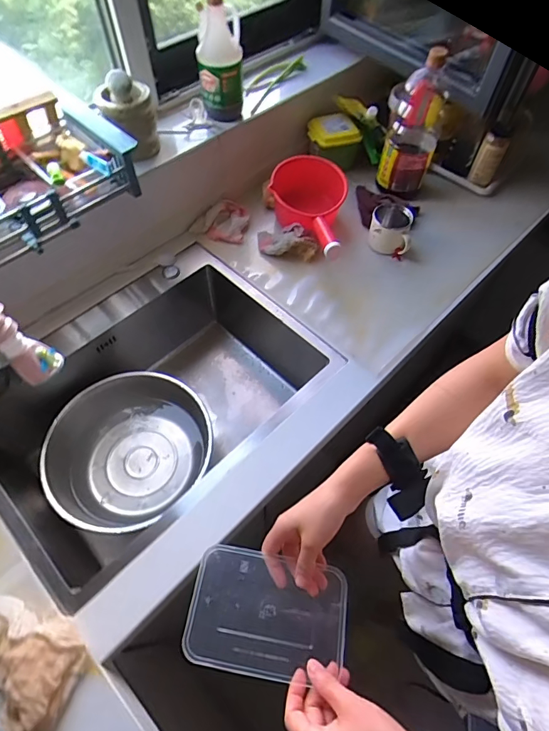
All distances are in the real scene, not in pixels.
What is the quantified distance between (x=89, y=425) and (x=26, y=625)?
40.6 cm

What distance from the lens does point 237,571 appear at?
1.582 ft

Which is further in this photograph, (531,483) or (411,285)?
(411,285)

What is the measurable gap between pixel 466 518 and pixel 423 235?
0.83 meters

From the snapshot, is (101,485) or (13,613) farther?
(101,485)

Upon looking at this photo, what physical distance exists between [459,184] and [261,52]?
2.157 ft

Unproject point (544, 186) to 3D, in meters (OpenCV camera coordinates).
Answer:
(0.781, -0.520, 1.219)

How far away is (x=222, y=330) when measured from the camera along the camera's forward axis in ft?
3.54

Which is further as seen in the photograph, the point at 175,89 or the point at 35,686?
the point at 175,89

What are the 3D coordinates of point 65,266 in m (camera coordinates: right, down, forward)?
(-0.453, -0.214, 0.913)

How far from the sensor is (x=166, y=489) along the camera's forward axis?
861mm

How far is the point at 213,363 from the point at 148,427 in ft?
0.74

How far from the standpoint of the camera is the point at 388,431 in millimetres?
474

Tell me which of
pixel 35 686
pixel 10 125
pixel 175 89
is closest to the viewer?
pixel 35 686

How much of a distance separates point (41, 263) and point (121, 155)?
0.32 metres

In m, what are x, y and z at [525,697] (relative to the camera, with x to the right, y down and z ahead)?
(0.176, 0.233, 0.295)

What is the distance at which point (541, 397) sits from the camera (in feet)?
0.96

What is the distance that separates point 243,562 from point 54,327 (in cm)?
76.1

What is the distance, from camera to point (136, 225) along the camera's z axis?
0.91m

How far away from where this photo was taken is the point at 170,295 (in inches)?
40.49

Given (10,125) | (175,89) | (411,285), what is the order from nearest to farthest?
1. (10,125)
2. (175,89)
3. (411,285)

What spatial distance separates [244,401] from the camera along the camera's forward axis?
1026mm

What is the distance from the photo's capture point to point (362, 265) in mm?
995
